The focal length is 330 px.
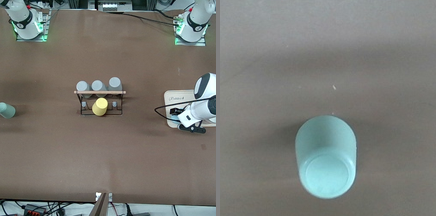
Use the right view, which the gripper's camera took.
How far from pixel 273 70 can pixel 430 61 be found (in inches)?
7.12

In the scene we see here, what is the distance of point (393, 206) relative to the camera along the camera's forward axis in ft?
1.434

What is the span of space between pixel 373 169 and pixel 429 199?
0.086 meters

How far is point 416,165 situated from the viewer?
1.388ft

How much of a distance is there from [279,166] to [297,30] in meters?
0.169

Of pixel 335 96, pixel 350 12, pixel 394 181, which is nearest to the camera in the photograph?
pixel 350 12

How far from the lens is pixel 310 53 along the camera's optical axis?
38.1 centimetres

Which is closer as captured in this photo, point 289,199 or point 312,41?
point 312,41

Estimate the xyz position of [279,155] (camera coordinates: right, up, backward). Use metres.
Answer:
(-0.060, -0.059, -0.413)

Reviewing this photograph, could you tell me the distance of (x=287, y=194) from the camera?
16.83 inches

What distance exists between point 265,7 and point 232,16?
0.038 meters

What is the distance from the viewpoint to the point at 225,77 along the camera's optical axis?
15.14 inches

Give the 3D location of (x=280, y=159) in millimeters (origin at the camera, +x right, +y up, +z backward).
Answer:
(-59, -64, -414)

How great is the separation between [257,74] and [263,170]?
123 millimetres

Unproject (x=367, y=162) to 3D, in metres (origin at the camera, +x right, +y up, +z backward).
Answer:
(0.049, -0.067, -0.419)

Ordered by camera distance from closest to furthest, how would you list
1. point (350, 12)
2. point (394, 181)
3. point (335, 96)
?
point (350, 12)
point (335, 96)
point (394, 181)

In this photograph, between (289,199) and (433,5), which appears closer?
(433,5)

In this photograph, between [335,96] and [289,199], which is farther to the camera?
[289,199]

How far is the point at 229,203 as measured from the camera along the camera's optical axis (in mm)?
428

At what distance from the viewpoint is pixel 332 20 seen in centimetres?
37.2

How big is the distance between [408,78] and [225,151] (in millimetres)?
238

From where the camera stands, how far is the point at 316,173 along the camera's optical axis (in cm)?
32.8

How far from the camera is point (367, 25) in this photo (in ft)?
1.230
